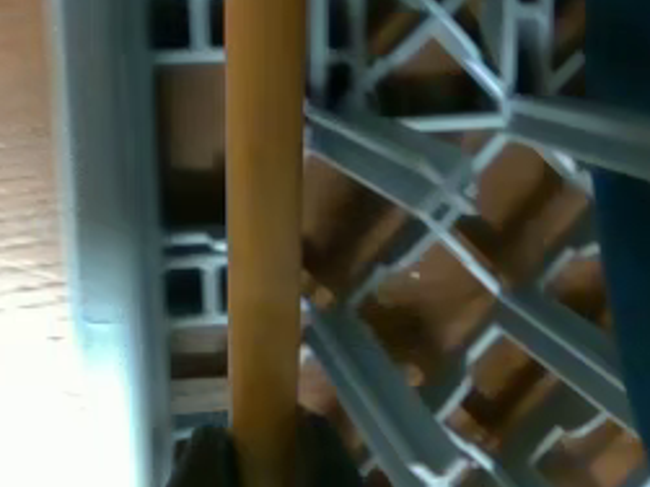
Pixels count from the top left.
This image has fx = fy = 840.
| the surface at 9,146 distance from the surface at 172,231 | 4.8 cm. |
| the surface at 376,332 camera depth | 24.6 cm. |
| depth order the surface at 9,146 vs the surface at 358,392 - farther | The surface at 9,146. |
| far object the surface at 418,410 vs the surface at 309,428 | The surface at 418,410. |
